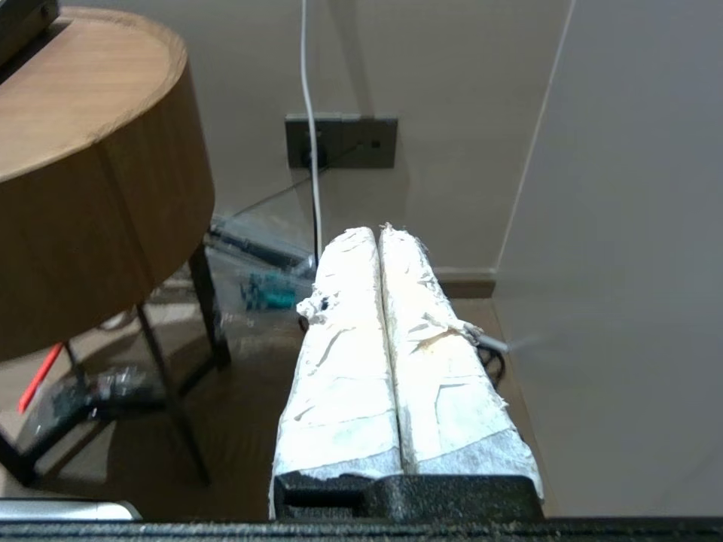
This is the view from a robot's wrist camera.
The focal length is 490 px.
Pixel <419, 82> lies at roughly 70.6 cm from the camera.
Seen from the camera, pixel <223, 284> lies further off than pixel <164, 68> by about 43.3 cm.
From where the picture was taken, pixel <475, 161> is about 80.6 cm away.
Pixel <475, 161> and pixel <632, 60> are 30.4 cm apart.
Of pixel <632, 60> and pixel <700, 206>, the one in front from the camera's view is pixel <700, 206>.
Pixel <223, 284> and pixel <164, 68> sit about 48.4 cm from each other.
The estimated depth of pixel <713, 264> from the camera is 41.6 cm.
